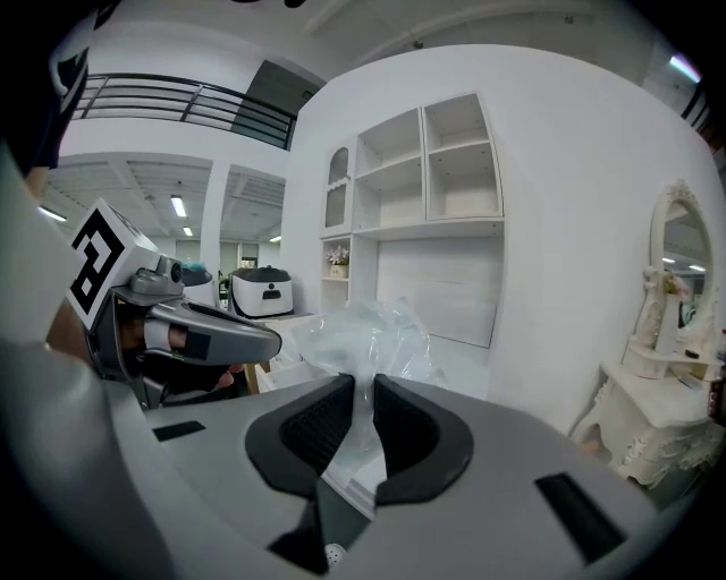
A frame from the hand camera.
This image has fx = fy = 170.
1. Is the distance from the camera to the spot at (466,327) greater than the distance to the spot at (288,270)?
Nope.
2. Does the camera see the spot at (512,218) from a shorter distance than the spot at (266,253)?
Yep.
3. What's the camera's distance to the spot at (446,269)?
0.784 metres.
4. Find which of the spot at (229,186) and the spot at (369,231) lies farther from the camera.
The spot at (229,186).
5. How far apart are the spot at (369,231) and the spot at (446,269) in real space, point to point?
0.418 metres.
6. From the spot at (229,186), how far is the spot at (266,253)?
2.062 metres.
